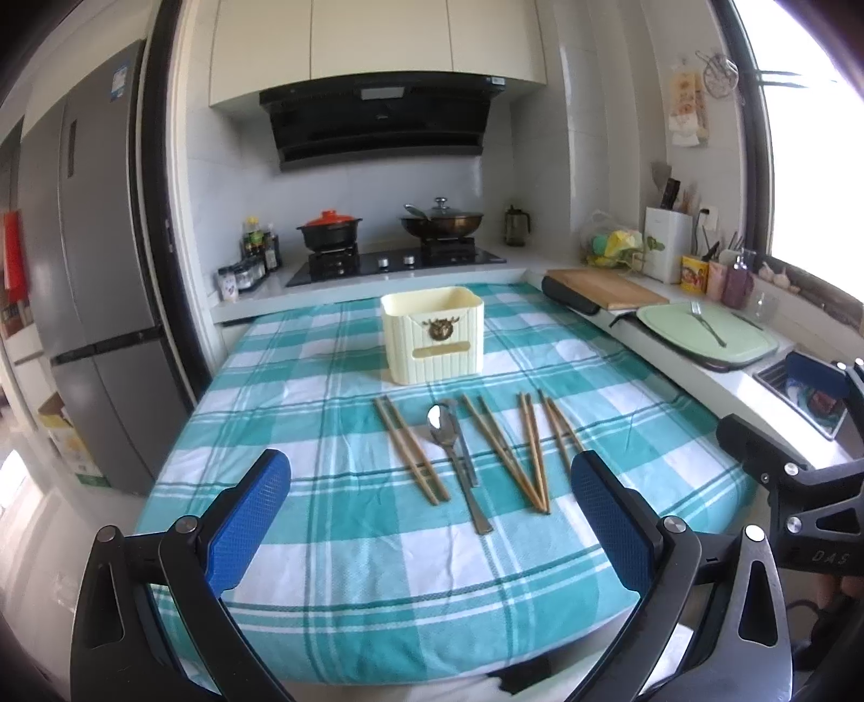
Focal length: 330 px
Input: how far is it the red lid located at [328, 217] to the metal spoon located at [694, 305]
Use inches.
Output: 46.3 inches
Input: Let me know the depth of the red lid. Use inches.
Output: 43.2 inches
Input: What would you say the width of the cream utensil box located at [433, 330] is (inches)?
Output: 6.3 inches
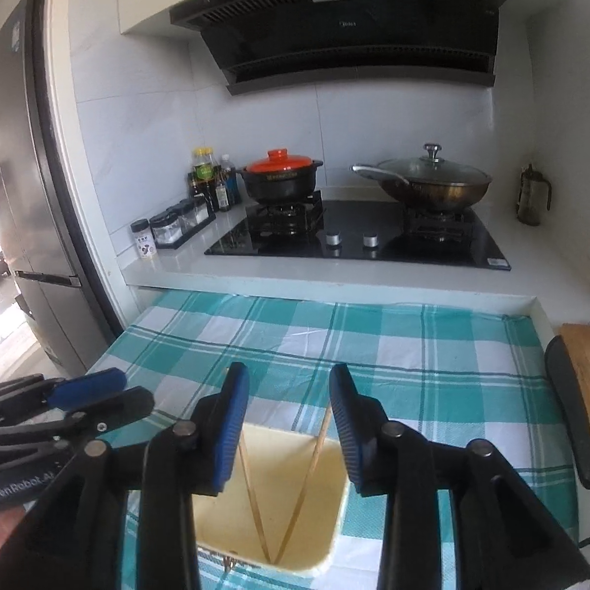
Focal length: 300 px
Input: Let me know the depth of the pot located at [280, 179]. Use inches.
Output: 29.5 inches
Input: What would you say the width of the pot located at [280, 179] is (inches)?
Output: 7.9 inches
